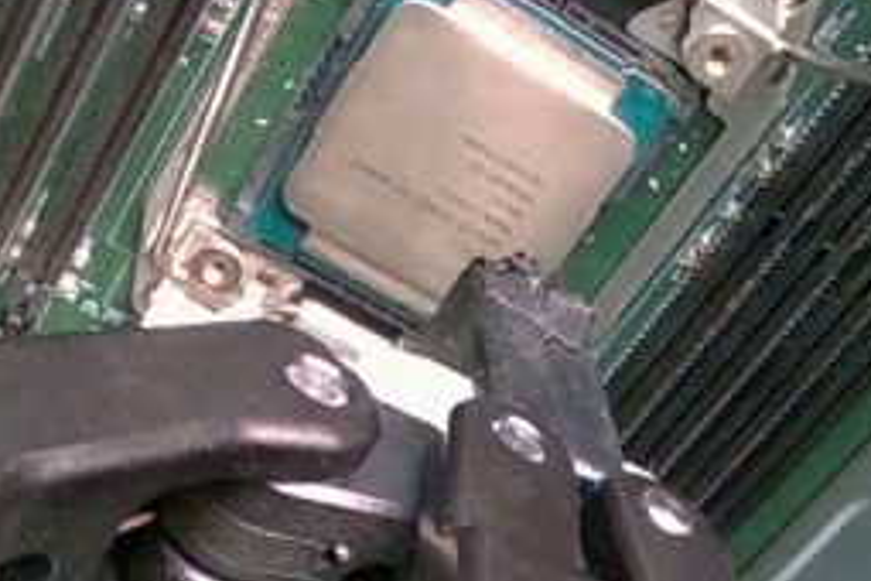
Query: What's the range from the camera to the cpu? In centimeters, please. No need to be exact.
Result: The cpu sits 20 cm from the camera.
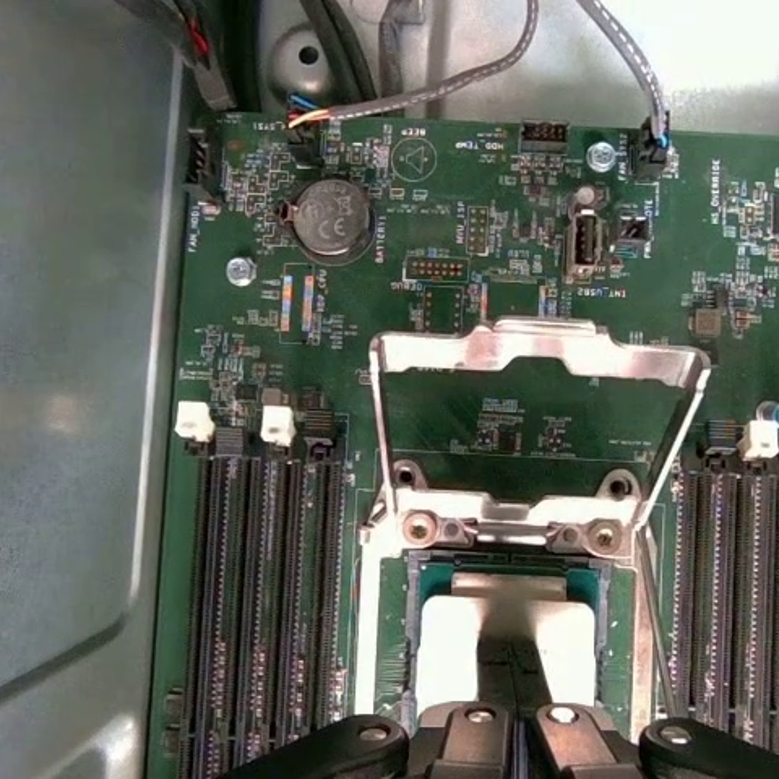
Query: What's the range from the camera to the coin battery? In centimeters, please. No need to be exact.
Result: The coin battery sits 17 cm from the camera.
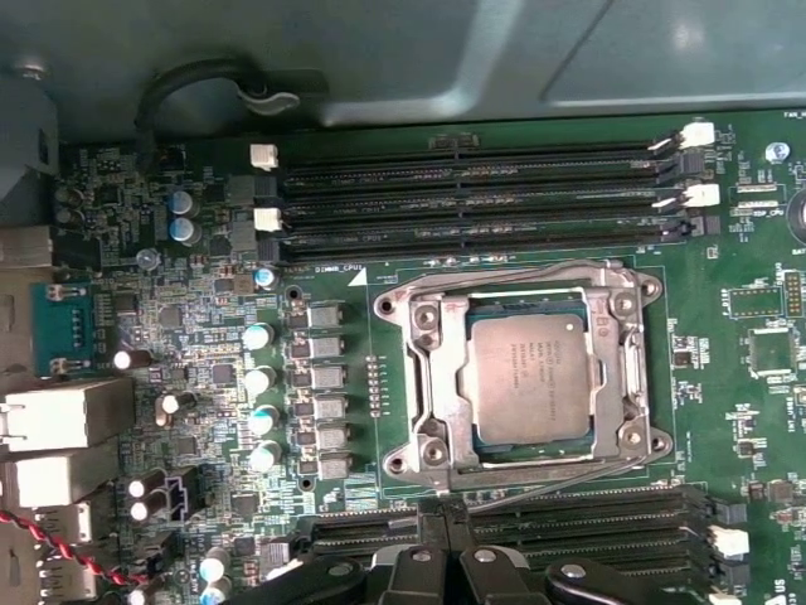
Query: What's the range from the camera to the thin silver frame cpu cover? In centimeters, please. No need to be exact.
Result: The thin silver frame cpu cover sits 17 cm from the camera.
